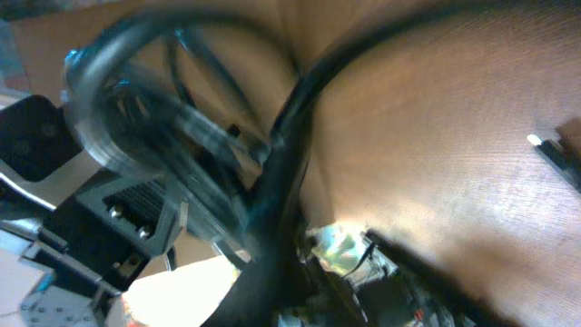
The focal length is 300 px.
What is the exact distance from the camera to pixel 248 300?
65 mm

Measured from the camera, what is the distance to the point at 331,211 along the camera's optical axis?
89.4cm

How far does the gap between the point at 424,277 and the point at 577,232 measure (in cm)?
24.7

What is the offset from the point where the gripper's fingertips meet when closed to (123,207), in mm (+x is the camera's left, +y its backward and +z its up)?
(100, -83, 8)

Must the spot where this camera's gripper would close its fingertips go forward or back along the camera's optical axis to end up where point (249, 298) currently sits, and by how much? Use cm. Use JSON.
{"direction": "back", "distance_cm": 2.9}

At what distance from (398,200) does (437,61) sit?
0.21 m

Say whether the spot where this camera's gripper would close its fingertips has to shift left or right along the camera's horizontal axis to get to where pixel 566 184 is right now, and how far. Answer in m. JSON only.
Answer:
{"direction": "right", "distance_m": 0.164}

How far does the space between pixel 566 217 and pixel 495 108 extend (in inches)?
3.16

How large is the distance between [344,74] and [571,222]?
361mm

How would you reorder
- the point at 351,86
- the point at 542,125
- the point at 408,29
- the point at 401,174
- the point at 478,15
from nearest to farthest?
the point at 542,125 < the point at 478,15 < the point at 408,29 < the point at 401,174 < the point at 351,86

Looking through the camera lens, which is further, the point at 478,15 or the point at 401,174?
the point at 401,174

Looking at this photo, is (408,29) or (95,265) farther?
(408,29)

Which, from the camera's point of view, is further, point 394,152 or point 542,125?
point 394,152

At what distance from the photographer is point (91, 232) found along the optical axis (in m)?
0.18

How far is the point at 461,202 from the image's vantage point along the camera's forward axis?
10.70 inches

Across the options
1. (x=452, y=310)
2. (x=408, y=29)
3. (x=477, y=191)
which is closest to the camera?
(x=477, y=191)

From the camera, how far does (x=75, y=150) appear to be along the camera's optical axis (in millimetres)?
199

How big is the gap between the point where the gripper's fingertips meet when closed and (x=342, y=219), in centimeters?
71.4

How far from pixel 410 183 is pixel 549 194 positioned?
6.93 inches

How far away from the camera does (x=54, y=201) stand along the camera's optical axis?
0.606ft

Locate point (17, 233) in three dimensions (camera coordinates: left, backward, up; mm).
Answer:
(208, -225, -55)

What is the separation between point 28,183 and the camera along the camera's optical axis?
0.580 feet

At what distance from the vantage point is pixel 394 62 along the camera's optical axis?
31.9 centimetres

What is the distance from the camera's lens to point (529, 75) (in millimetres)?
175

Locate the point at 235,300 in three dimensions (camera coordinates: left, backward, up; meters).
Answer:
(0.011, -0.064, -0.030)

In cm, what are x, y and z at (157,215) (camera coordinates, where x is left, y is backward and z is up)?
(7.9, -17.9, -3.2)

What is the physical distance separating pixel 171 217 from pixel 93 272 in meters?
0.06
